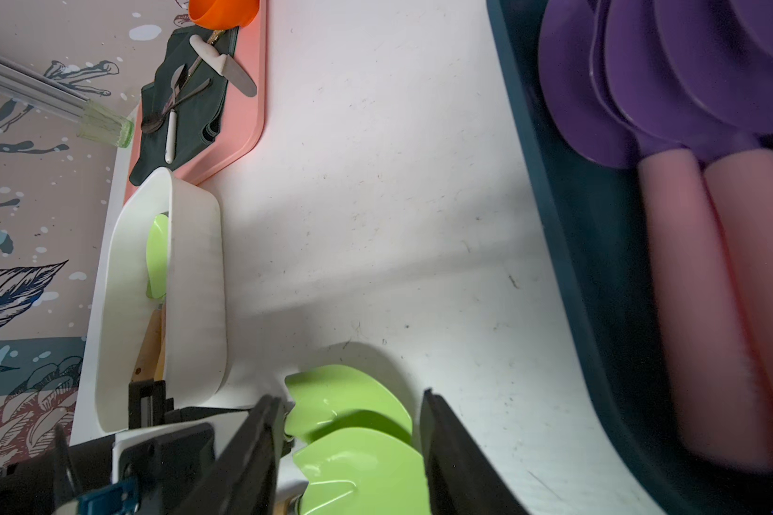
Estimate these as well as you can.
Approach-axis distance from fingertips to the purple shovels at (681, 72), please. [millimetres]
about 66 millimetres

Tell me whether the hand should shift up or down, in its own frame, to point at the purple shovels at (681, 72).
up

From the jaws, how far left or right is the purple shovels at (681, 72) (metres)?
right 0.122 metres

